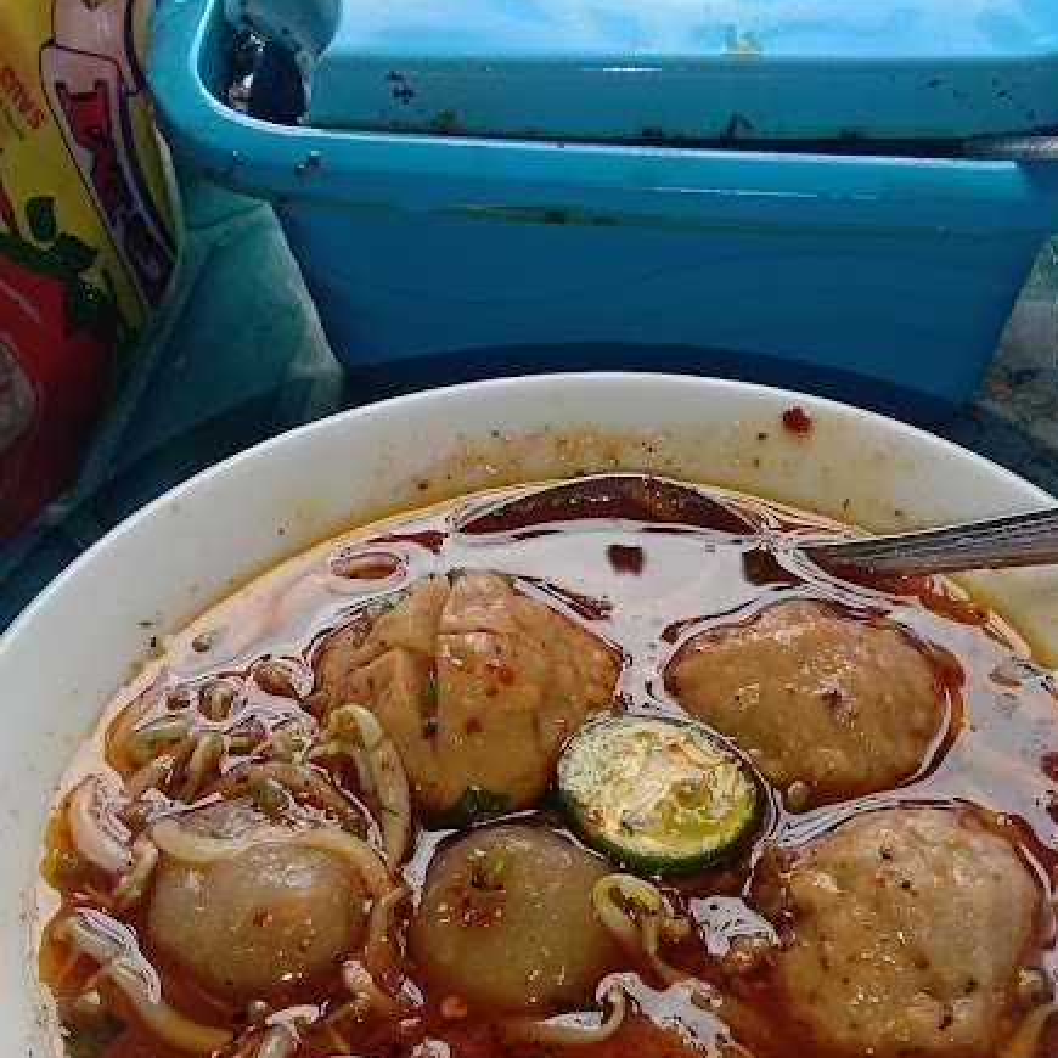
Input: How wide must the gripper open to fit around the bakso meatball @ (475,689)? In mm, please. A rough figure will do. Digits only.
Output: 44
Input: How far would I have to move to get from the bakso meatball @ (475,689) to the blue plastic container @ (665,57) in a straight line? In mm, please. A rough figure will do. Digits only.
Output: 113
